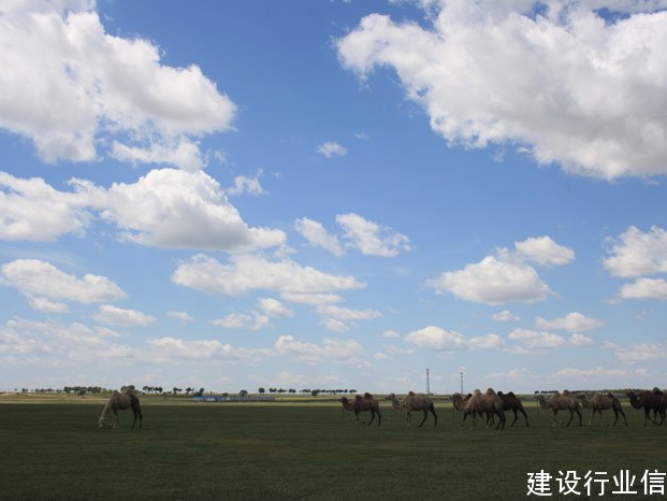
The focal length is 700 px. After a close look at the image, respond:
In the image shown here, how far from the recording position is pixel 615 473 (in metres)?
17.7

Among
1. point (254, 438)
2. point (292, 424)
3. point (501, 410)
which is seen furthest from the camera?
point (292, 424)

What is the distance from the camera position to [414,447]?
25.2 metres

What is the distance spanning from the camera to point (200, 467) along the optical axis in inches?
767

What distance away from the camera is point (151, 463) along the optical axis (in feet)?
66.2

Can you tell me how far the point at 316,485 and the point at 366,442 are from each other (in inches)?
483

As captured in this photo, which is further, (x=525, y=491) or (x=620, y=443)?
(x=620, y=443)

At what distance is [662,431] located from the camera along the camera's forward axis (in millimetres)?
34541

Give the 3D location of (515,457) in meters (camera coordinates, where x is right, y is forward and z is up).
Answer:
(5.55, 21.36, -6.32)

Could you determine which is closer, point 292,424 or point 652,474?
point 652,474

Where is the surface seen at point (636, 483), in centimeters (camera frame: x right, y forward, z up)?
(702, 1615, -540)

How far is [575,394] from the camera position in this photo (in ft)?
154

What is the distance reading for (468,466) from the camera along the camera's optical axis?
63.3ft

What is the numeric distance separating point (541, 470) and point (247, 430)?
21.3 m

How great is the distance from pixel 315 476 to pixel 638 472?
27.0 feet

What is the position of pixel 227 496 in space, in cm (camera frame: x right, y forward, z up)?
(-221, 1470, -512)

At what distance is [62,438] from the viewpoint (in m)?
29.9

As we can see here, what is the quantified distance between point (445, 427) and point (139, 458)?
21.5 meters

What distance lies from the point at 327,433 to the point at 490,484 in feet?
60.8

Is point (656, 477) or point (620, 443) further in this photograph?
point (620, 443)

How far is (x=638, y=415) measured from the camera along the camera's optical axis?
5835cm

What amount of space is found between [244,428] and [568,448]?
20.1 meters

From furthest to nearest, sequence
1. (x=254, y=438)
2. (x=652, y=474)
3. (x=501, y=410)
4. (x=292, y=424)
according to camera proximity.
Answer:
(x=292, y=424) > (x=501, y=410) > (x=254, y=438) > (x=652, y=474)
